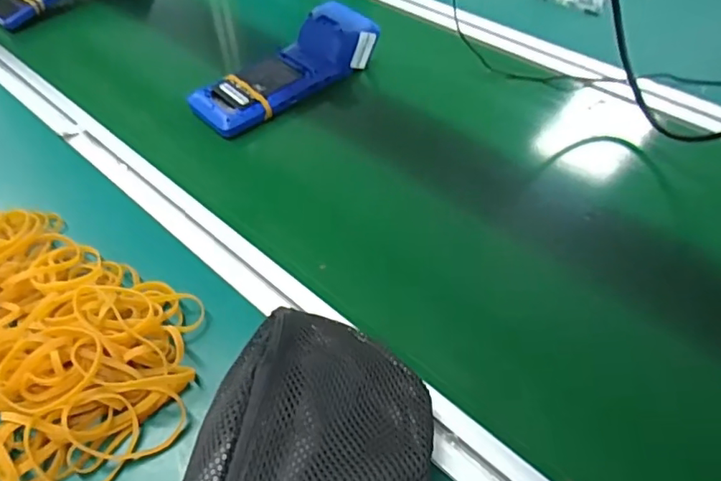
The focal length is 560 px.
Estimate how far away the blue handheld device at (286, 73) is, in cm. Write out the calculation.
Edge pixels: (211, 127), (369, 18)
True size ≈ 21.6 cm
Apparent size = sqrt((369 - 211)^2 + (127 - 18)^2) = 192 px
Depth = focal length * true size / apparent size = 560 * 21.6 / 192 = 63.0 cm
